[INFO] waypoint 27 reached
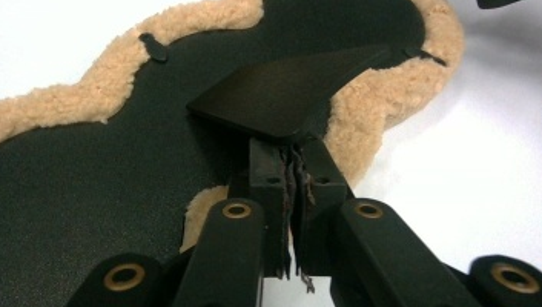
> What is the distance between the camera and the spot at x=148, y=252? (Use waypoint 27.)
9.4 cm.
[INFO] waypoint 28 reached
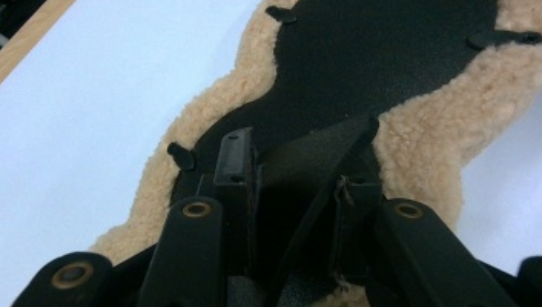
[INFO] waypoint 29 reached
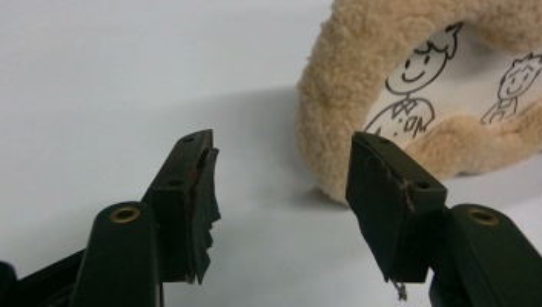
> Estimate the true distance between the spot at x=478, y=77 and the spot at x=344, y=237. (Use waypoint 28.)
7.7 cm.
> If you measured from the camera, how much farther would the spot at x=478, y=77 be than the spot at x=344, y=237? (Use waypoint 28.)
3.6 cm.
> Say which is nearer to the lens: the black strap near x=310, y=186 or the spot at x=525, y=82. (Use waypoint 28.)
The black strap near x=310, y=186.
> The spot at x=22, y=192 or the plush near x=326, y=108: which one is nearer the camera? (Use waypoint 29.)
The plush near x=326, y=108.
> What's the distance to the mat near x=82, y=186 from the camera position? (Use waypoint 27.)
11.1 cm.
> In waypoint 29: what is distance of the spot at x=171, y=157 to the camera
8.8 cm.
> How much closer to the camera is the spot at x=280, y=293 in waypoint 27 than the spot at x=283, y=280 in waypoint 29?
3.2 cm.
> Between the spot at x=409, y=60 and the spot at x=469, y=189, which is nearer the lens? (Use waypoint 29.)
The spot at x=409, y=60.
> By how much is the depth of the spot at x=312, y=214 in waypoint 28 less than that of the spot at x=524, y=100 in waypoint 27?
12.3 cm.
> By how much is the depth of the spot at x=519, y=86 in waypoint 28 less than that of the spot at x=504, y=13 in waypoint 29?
3.7 cm.
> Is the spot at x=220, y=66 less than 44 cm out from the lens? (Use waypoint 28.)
Yep.
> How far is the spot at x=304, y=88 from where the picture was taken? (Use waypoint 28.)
14.2 cm.
